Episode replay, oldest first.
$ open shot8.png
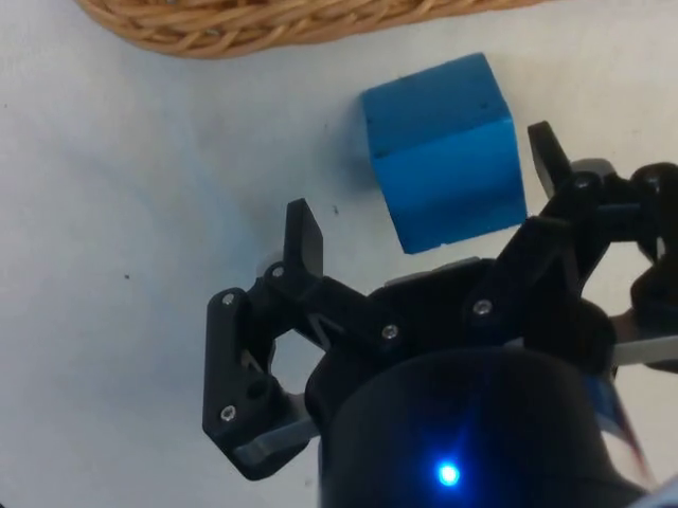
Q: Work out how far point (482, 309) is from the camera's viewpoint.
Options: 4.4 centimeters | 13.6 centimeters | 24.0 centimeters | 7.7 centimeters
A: 13.6 centimeters
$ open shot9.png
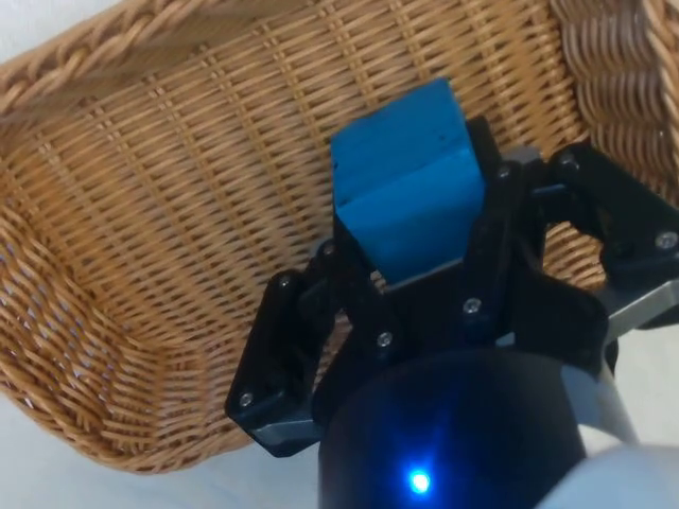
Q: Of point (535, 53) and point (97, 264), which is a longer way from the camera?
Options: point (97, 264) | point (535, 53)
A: point (97, 264)
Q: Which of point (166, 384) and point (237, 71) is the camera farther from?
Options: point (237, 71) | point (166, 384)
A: point (166, 384)
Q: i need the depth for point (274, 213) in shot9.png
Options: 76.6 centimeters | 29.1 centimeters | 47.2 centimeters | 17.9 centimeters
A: 29.1 centimeters
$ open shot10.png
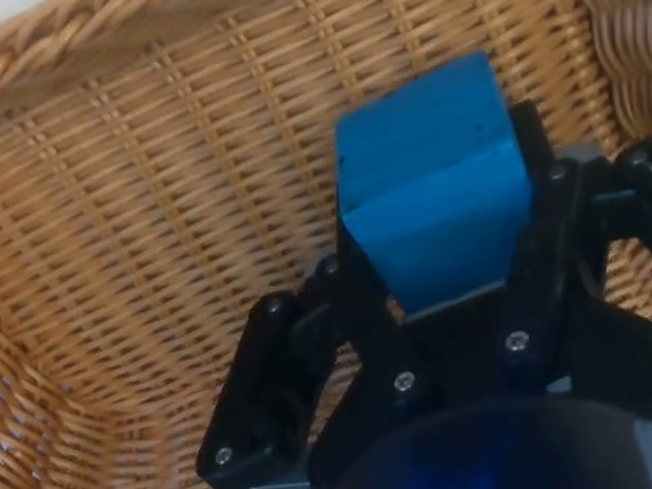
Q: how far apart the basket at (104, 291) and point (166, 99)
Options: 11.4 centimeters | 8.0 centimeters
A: 8.0 centimeters
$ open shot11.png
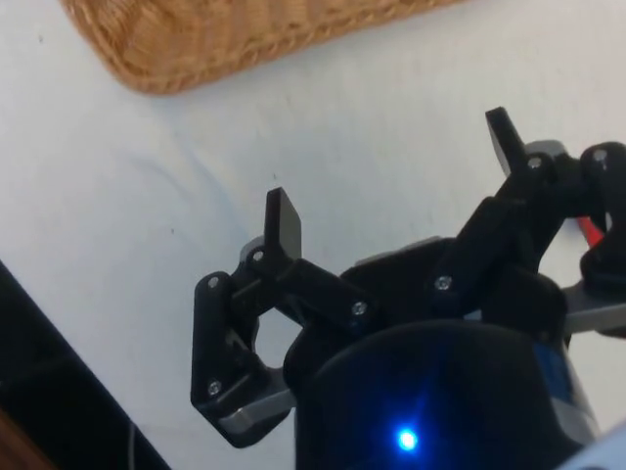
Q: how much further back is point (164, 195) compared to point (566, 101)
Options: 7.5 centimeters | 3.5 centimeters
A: 7.5 centimeters
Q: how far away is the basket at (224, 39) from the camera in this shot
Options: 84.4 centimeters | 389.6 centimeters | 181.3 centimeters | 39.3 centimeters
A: 39.3 centimeters
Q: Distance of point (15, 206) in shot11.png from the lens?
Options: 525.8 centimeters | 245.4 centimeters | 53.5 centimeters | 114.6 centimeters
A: 53.5 centimeters
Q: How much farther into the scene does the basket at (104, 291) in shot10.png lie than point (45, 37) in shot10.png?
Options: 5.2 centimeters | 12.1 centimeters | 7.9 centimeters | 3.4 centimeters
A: 7.9 centimeters
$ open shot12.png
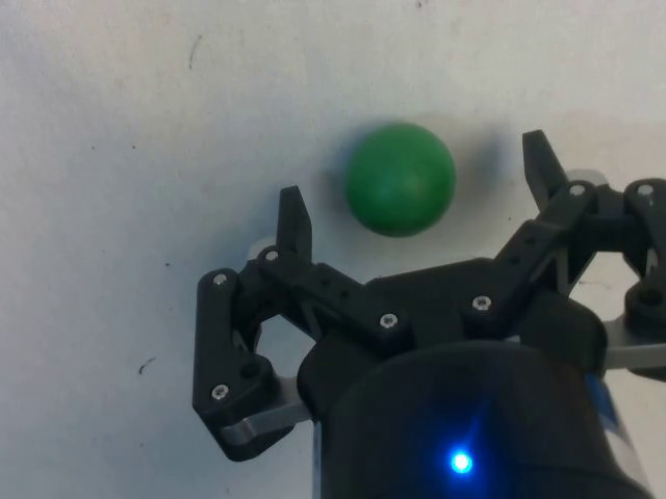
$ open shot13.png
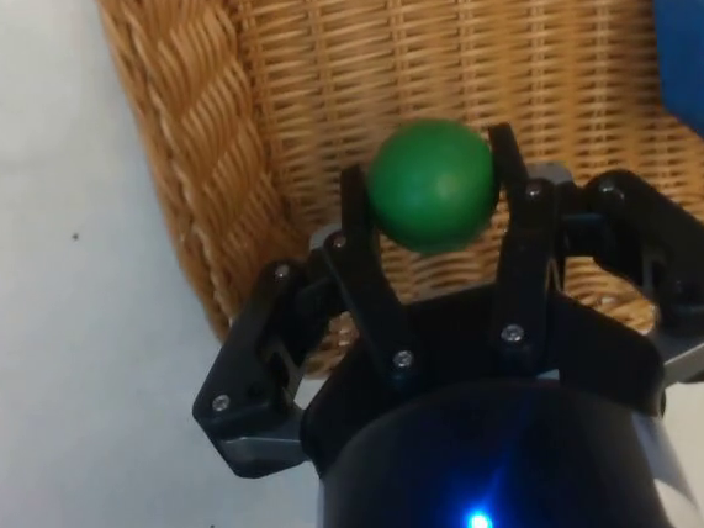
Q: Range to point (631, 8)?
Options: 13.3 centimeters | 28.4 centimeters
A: 28.4 centimeters
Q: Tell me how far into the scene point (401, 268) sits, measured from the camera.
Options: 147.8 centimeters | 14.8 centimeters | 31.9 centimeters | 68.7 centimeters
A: 31.9 centimeters
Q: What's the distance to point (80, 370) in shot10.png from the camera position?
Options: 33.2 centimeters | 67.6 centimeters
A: 33.2 centimeters
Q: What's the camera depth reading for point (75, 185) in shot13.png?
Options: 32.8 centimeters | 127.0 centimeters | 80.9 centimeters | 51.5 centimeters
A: 32.8 centimeters
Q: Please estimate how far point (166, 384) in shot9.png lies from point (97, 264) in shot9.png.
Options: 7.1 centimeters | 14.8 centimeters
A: 7.1 centimeters
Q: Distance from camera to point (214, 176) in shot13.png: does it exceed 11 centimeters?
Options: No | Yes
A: Yes
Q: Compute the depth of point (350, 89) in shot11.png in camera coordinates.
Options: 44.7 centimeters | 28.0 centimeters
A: 44.7 centimeters
